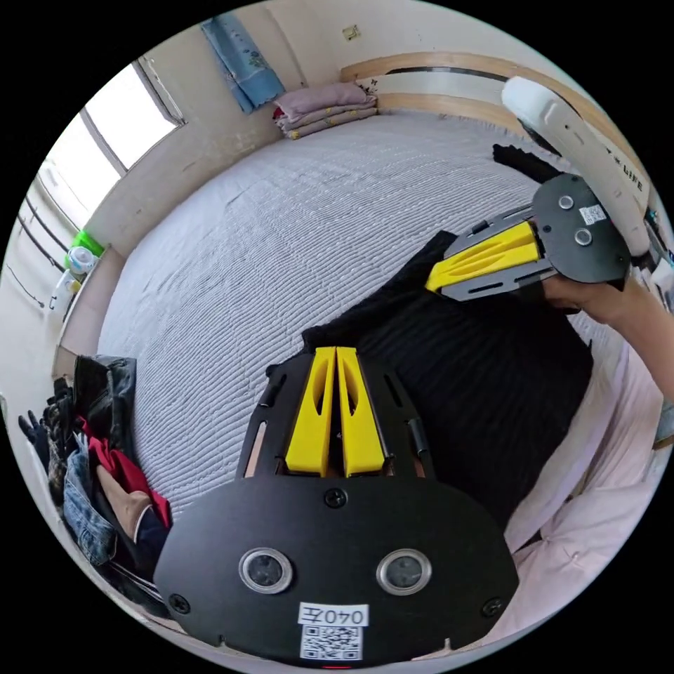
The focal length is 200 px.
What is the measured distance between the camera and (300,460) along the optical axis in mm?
61

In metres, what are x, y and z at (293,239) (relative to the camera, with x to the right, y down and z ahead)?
(-0.080, -0.174, 0.300)

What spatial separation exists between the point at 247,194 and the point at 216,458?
704mm

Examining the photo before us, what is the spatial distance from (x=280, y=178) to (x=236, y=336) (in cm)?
56.2

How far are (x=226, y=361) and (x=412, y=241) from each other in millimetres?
290

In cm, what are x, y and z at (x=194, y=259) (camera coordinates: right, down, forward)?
(-37.2, -21.2, 39.4)

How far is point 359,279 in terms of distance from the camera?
0.226 meters

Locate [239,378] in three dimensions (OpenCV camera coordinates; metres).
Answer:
(-0.120, 0.041, 0.212)

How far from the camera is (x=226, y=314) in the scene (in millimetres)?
264

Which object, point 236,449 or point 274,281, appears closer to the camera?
point 236,449

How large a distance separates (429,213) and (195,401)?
0.440m

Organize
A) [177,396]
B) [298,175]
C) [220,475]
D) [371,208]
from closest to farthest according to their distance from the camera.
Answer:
[220,475], [177,396], [371,208], [298,175]

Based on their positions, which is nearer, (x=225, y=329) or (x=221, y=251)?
(x=225, y=329)

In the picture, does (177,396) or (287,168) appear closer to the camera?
(177,396)

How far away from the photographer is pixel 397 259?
22.7 centimetres

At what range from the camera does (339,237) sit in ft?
0.891

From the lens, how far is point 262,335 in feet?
0.750

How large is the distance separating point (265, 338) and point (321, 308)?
0.076 metres

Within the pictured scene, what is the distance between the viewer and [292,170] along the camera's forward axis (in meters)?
0.490

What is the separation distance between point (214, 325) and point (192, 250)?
0.365 meters

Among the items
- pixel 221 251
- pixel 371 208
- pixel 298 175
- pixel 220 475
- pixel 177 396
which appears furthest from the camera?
pixel 298 175

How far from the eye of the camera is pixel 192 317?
291 millimetres

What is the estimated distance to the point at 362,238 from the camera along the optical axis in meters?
0.260
